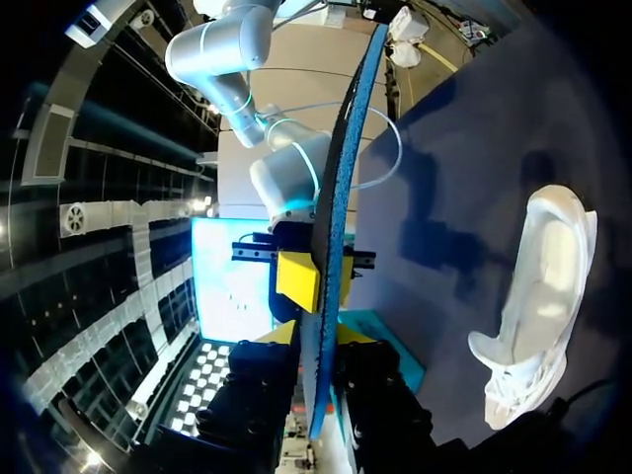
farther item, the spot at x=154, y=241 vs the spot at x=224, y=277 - The spot at x=154, y=241
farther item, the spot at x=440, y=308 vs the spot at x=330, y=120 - The spot at x=330, y=120
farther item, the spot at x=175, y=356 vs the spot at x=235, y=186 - The spot at x=175, y=356
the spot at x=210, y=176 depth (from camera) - 20.3 feet
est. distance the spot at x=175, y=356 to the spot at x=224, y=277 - 18.3 feet
